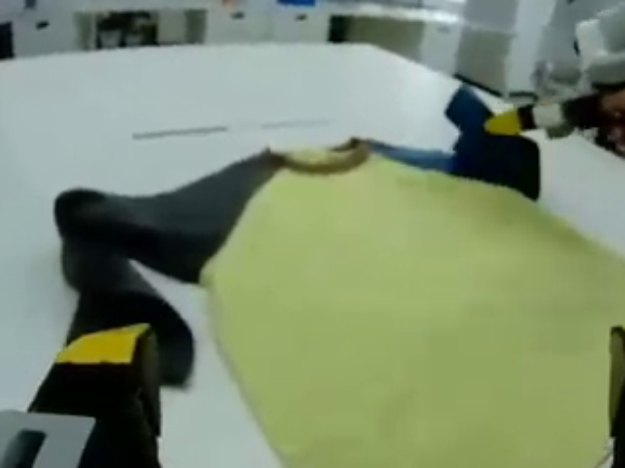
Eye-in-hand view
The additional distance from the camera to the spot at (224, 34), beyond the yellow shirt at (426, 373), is 192 cm.
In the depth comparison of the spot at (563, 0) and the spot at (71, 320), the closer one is the spot at (71, 320).
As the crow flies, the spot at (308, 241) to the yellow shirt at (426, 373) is 15 cm.
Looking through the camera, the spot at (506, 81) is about 369 cm away.
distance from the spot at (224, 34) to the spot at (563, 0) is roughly 431 cm
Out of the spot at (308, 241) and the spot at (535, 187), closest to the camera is the spot at (308, 241).
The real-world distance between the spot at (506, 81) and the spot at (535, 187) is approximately 396 cm.
